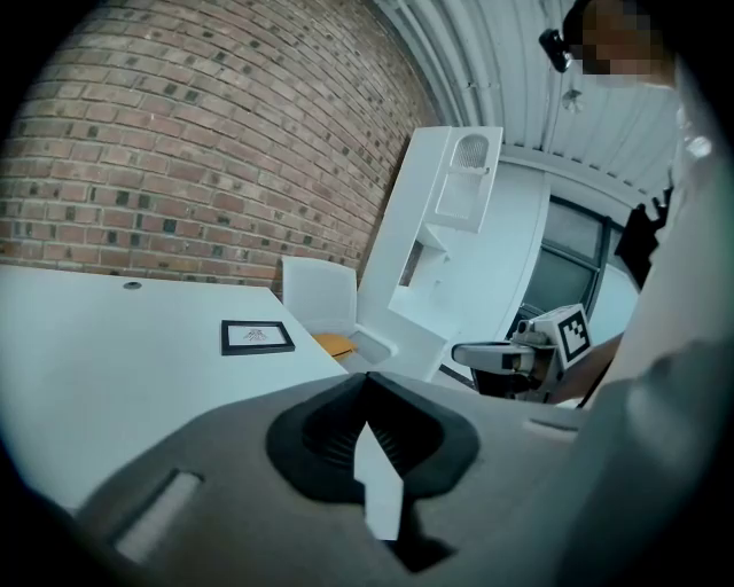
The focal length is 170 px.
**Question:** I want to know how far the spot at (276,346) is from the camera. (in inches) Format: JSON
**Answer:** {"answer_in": 13.3}

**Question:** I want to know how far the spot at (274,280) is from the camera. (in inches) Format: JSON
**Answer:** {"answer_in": 28.1}

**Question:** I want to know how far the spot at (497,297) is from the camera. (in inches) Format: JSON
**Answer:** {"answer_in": 61.1}

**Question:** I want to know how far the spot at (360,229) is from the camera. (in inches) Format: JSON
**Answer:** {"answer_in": 39.1}

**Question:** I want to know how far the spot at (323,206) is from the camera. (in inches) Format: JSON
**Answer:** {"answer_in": 29.7}

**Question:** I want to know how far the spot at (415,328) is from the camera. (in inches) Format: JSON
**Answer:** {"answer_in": 33.6}

